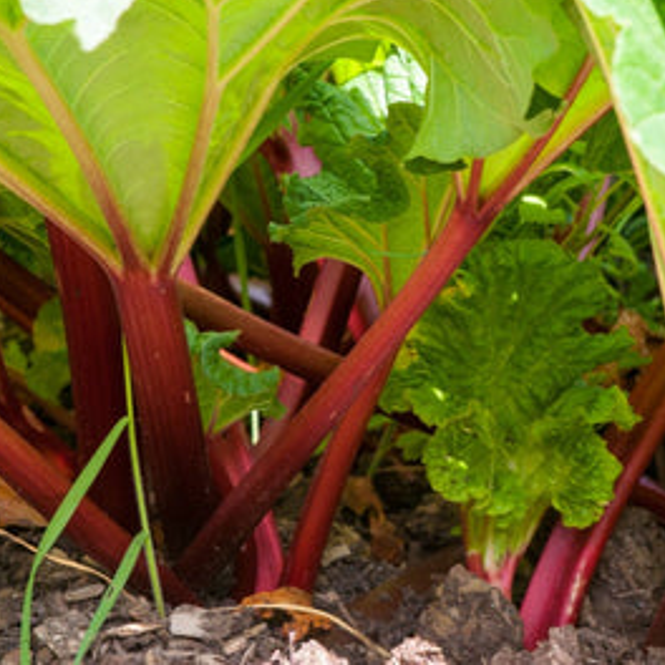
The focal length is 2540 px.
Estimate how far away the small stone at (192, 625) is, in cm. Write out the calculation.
Endpoints: (167, 622), (210, 622)
Actual span: about 1.7 cm
Span in the image = 210 - 167 = 43 px
Distance = focal length * actual span / span in the image = 2540 * 1.7 / 43 = 100.4 cm
